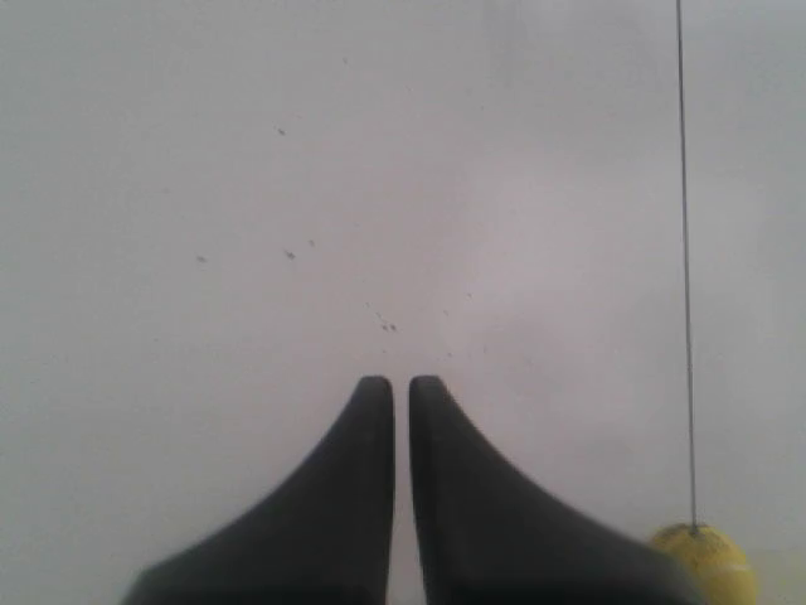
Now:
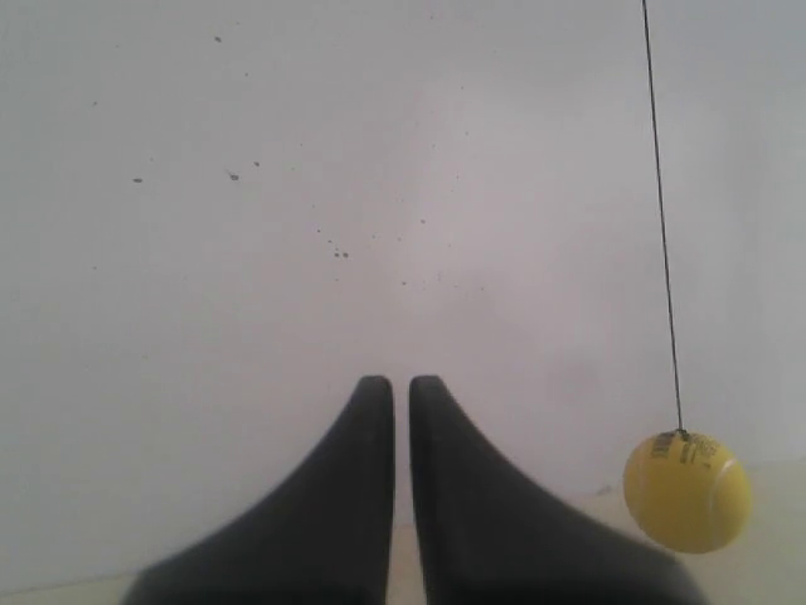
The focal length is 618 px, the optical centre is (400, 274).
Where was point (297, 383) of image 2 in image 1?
hidden
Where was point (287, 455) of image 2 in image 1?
hidden
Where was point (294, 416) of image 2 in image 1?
hidden
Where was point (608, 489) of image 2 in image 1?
hidden
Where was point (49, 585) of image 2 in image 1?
out of view
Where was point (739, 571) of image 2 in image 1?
out of view
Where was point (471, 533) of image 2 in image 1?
on the gripper
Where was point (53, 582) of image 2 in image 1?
out of view
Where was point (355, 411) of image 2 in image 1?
on the gripper
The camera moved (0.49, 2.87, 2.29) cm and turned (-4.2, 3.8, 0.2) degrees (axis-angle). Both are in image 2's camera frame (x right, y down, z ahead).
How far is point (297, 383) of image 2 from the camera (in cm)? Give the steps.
In image 1: hidden, so can't triangulate
Depth ≈ 62.6 cm
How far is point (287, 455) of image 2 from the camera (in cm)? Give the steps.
In image 1: hidden, so can't triangulate
Depth ≈ 63.4 cm
